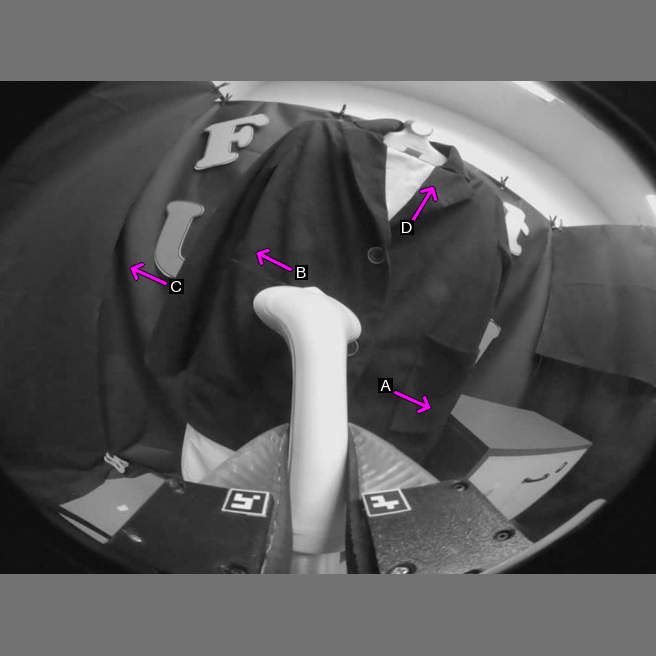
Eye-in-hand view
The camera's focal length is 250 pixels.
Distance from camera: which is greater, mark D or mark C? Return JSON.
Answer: {"result": "mark C"}
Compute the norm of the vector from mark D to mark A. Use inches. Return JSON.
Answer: {"result_in": 13.5}
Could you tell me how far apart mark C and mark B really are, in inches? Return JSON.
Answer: {"result_in": 27.3}
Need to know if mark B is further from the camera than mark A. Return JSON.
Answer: {"result": false}
